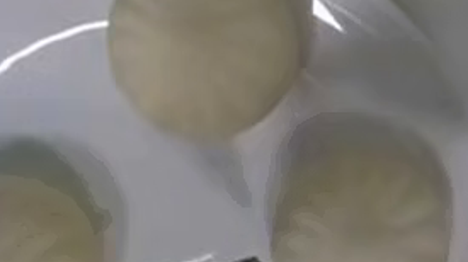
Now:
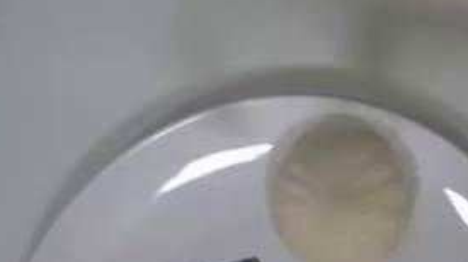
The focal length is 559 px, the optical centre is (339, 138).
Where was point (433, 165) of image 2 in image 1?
[336, 10]
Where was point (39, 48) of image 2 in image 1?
out of view
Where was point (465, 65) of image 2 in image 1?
out of view
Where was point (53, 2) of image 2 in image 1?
out of view
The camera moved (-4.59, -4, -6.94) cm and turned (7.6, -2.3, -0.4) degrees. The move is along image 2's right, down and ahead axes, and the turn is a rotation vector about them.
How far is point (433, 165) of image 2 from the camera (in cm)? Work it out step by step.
Match in image 1: (336, 10)
Lens distortion: small
Without the rotation = (336, 10) rotated by (-7.6, 2.3, 0.4) degrees = (359, 86)
Parallax in y = 86 - 165 = -79 px
Pixels from centre = 86 - 138 = -52 px
Depth = (focal length * move down - pixels from centre * move ahead) / parallax = (559 * (-4) - (-52) * (-6.94)) / (-79) = (-2236 - 360.88) / (-79) = -2596.88 / (-79) = 32.9 cm
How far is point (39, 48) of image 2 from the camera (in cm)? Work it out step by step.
Match in image 1: out of view, so can't triangulate
Estimated depth ≈ 33.5 cm
